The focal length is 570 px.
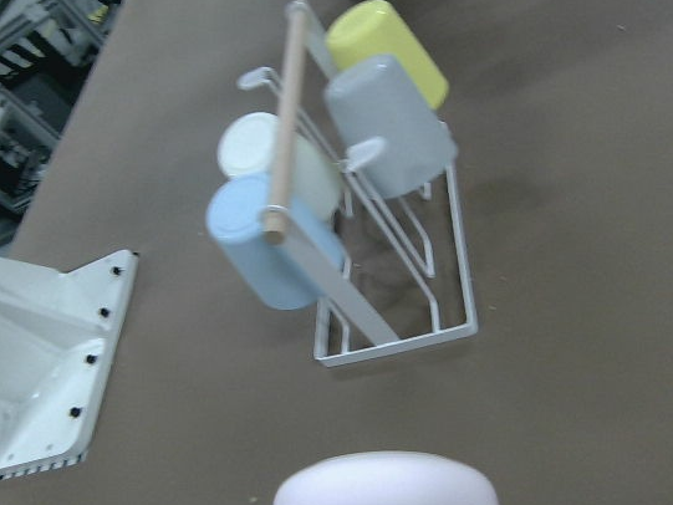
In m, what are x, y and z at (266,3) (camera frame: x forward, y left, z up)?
(0.974, 0.117, 0.420)

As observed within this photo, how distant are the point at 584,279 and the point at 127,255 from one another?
20.59 inches

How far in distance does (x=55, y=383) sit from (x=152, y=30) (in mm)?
841

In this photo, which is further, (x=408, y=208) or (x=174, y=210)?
(x=174, y=210)

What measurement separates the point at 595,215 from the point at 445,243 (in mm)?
116

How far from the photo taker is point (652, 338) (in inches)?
13.88

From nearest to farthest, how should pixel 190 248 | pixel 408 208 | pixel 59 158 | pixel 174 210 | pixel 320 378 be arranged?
pixel 320 378, pixel 408 208, pixel 190 248, pixel 174 210, pixel 59 158

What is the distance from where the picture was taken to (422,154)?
386mm

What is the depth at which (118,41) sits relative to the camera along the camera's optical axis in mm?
1278

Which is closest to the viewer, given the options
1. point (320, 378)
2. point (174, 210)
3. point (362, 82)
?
point (362, 82)

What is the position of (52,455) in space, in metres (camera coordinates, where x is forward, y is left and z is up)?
(0.562, 0.278, -0.200)

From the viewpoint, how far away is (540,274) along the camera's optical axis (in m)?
0.418

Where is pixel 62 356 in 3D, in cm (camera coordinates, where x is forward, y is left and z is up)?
(64.1, 30.5, -11.6)

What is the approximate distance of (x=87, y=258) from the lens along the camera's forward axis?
781mm

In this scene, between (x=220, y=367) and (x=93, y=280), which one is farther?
(x=93, y=280)

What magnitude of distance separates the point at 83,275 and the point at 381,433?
0.489 metres

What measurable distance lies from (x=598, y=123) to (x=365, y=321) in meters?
0.255

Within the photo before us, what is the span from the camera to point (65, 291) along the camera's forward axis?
717 millimetres

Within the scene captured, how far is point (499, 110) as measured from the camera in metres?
0.538

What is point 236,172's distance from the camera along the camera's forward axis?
0.414 meters

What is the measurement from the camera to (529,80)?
0.540 metres

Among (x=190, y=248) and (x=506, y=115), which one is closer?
(x=506, y=115)

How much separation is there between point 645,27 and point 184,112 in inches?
24.99
